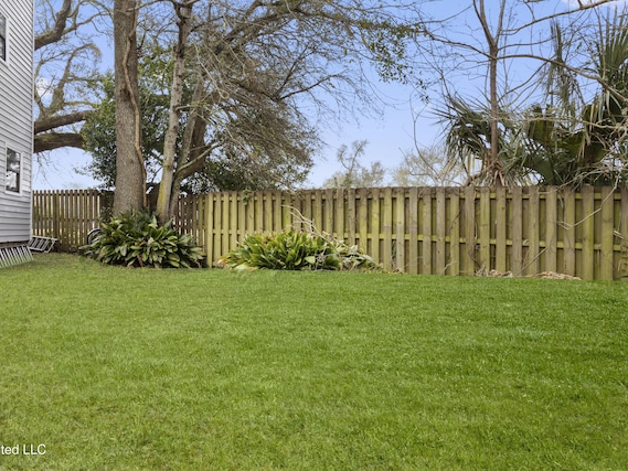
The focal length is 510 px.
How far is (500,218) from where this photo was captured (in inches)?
318

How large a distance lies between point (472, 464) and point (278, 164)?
10.6m

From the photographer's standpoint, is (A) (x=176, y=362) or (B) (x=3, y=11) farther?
(B) (x=3, y=11)

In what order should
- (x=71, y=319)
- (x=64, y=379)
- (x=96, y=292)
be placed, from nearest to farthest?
1. (x=64, y=379)
2. (x=71, y=319)
3. (x=96, y=292)

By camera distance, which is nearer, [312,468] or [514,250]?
[312,468]

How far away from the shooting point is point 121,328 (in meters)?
4.45

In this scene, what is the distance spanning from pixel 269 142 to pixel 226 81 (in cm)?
172

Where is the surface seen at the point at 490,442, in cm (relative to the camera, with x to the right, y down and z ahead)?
(82, 97, 240)

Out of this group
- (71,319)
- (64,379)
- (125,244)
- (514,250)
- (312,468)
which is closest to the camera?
(312,468)

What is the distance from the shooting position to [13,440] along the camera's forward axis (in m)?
2.47

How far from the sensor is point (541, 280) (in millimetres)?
6402

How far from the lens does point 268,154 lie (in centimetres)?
1199

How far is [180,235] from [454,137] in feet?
19.7

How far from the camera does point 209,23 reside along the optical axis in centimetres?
1102

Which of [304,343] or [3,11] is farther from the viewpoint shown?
[3,11]

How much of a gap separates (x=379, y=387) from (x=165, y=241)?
7.88 meters

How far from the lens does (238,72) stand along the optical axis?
11.0 metres

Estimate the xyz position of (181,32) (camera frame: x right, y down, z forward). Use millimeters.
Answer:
(-2790, -4276, 10689)

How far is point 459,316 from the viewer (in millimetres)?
4653

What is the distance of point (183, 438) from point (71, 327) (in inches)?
102

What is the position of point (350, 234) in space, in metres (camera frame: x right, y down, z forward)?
(0.68, -0.02, 9.52)

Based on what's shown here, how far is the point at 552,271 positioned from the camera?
25.6ft

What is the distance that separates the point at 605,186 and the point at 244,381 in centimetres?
651
